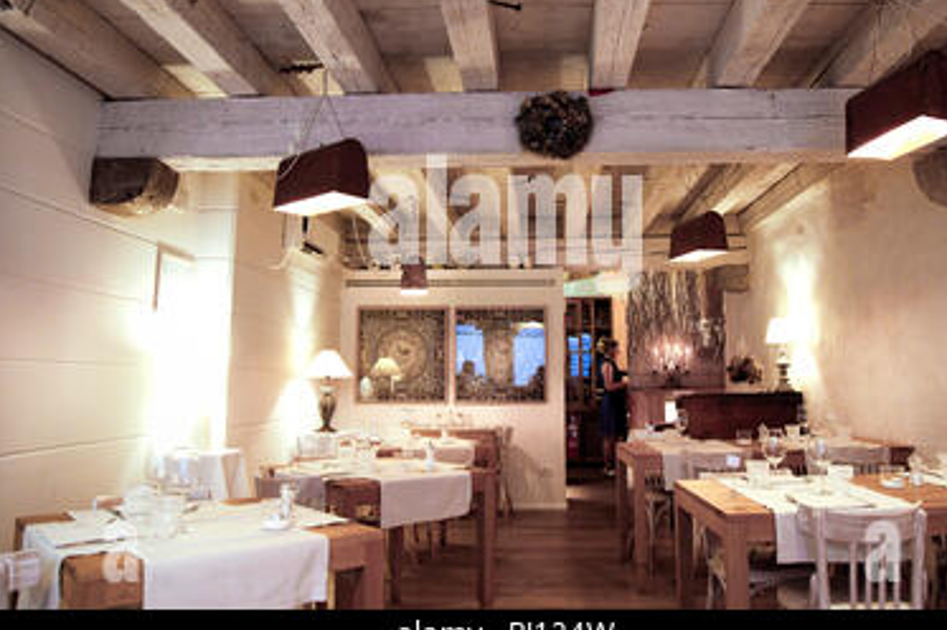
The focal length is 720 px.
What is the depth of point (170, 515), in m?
2.572
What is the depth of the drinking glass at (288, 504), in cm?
280.5
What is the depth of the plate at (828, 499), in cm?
335.1
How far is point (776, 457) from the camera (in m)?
4.131
